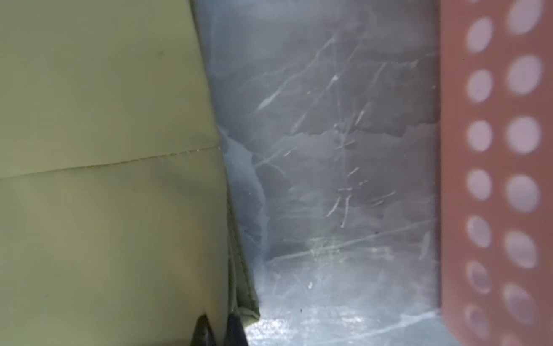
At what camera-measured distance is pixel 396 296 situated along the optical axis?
0.13m

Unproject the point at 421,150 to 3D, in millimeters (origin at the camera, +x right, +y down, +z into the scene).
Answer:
(56, -9, 128)

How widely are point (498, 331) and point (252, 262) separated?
8.1 cm

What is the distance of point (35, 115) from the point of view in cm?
9.7

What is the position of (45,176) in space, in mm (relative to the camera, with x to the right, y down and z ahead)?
(-93, 1, 98)

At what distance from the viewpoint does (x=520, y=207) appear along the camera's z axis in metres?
0.09

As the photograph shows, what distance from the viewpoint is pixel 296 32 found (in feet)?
0.39

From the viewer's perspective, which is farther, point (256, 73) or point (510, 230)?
point (256, 73)

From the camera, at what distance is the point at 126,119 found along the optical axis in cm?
10.8

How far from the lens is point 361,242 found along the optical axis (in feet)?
0.43

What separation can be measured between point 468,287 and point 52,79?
0.565 feet

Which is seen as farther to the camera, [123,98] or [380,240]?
[380,240]

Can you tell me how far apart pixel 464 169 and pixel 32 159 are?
16.1 centimetres

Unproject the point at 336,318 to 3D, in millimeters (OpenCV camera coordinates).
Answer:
(25, 59, 132)

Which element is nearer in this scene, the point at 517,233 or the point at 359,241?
the point at 517,233

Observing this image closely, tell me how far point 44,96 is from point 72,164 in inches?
1.10

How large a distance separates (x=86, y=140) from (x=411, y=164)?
13.3cm

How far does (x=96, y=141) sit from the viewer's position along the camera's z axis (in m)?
0.10

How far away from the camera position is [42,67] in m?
0.10

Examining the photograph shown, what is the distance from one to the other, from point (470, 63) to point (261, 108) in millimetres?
71

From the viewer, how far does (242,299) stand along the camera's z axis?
0.416 feet
